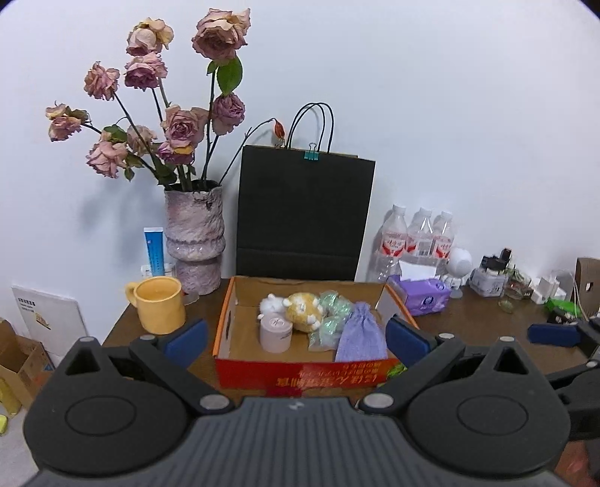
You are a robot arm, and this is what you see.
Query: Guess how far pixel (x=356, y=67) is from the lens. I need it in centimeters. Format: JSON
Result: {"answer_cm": 52.7}
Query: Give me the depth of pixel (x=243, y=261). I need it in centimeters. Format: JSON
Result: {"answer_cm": 56.4}
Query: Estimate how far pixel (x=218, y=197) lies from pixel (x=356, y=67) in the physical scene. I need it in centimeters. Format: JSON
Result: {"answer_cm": 42.6}
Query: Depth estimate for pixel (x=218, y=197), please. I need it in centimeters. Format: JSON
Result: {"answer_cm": 55.1}
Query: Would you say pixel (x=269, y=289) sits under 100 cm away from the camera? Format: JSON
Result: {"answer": true}
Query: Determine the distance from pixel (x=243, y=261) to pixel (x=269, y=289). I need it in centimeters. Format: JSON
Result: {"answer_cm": 7.8}
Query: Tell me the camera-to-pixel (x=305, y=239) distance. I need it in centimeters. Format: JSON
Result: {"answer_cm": 55.5}
